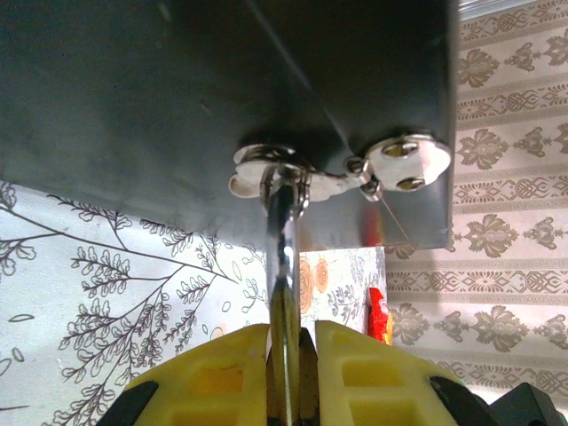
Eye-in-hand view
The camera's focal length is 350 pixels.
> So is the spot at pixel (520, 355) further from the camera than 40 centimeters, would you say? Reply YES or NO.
YES
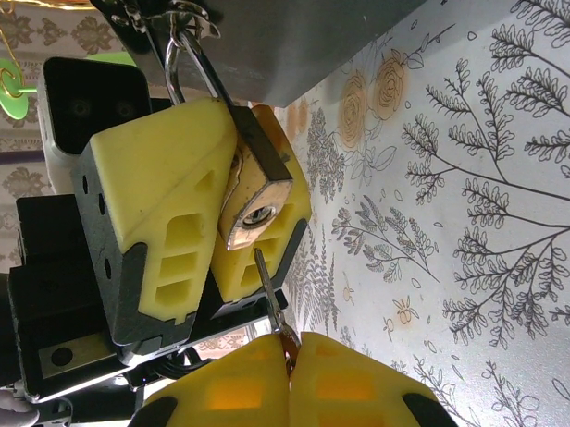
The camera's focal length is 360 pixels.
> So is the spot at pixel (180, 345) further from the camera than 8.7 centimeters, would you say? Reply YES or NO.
YES
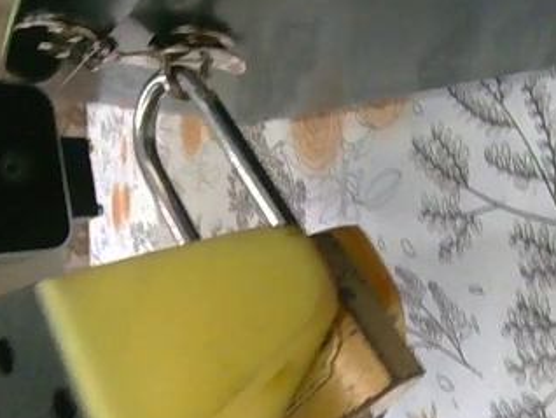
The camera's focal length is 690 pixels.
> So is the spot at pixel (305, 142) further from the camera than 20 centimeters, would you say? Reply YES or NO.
YES
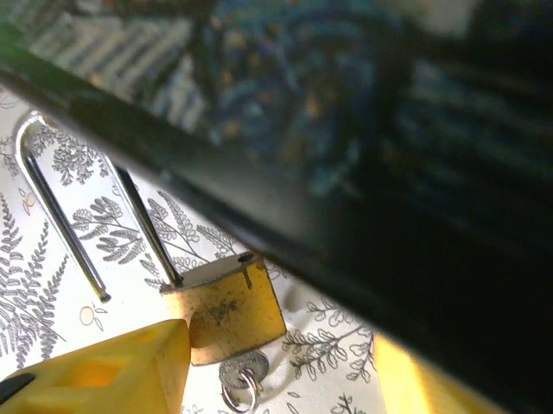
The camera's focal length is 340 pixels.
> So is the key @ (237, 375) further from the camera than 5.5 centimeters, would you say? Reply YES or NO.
YES
